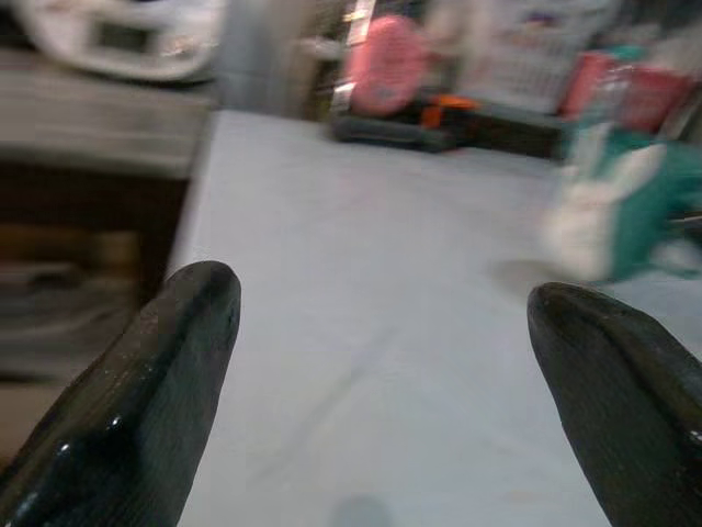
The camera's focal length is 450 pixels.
measured distance pixel column 177, row 279 to pixel column 679, row 444 (metres):
0.085
estimated depth of pixel column 177, row 279 (metres):
0.086
3D distance between pixel column 465, row 469 and pixel column 176, row 321 (metres):
0.148
